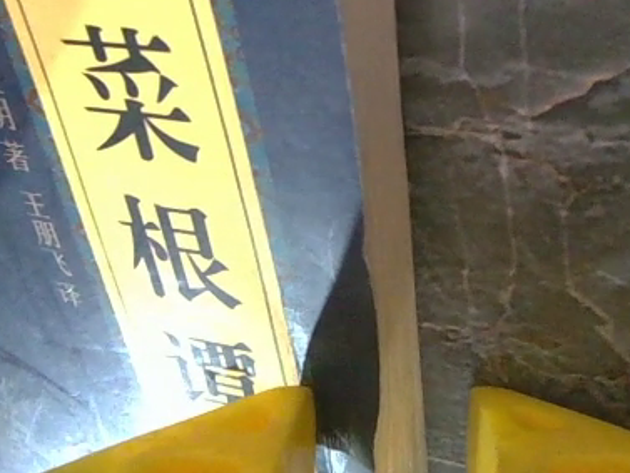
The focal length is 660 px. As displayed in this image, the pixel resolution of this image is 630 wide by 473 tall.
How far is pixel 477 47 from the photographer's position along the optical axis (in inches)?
2.48

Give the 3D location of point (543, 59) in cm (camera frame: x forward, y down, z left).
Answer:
(6.0, -1.7, -2.2)

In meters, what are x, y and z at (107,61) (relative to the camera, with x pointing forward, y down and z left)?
(0.077, -0.020, 0.024)

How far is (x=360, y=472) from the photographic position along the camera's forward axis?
10.0 centimetres

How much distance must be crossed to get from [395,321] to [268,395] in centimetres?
1.9

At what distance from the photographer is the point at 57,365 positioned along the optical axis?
0.407ft

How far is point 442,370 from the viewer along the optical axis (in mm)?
91

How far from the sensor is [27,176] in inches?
3.79

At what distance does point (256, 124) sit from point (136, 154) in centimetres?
1.9

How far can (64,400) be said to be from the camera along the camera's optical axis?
5.13 inches

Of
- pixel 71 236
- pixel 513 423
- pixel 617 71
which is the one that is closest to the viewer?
pixel 617 71

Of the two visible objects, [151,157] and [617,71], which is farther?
[151,157]

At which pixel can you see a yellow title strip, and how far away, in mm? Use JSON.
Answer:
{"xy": [129, 126], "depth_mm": 82}

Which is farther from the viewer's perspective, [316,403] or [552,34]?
[316,403]

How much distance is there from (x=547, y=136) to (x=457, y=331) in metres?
0.031

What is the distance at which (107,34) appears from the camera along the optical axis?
7.5 centimetres

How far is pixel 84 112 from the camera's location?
0.084m
